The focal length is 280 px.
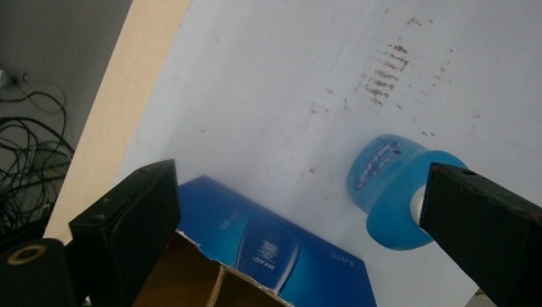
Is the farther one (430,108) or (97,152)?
(97,152)

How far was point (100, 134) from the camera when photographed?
1.456ft

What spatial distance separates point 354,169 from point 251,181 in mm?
139

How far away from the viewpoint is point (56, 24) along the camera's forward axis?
1.475m

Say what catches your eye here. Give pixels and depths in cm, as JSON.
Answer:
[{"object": "box", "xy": [269, 255], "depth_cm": 26.9}, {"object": "bottle", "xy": [386, 192], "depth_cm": 20.3}]

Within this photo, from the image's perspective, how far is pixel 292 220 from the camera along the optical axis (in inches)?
15.02

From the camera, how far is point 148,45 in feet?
1.356

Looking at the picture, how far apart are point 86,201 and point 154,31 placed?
11.79 inches

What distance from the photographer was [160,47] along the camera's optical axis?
40.9 cm

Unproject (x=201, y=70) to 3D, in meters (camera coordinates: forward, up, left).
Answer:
(0.380, 0.114, 0.096)

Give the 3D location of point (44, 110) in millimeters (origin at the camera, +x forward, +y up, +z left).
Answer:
(1537, 242, 1270)

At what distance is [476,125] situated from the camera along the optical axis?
33.9 centimetres

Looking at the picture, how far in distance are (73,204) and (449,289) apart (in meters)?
0.589

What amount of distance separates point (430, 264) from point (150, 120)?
433mm

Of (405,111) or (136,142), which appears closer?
(405,111)

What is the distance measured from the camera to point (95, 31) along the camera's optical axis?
1.455m

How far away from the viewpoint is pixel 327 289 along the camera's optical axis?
263 millimetres

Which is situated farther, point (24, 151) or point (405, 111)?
point (24, 151)
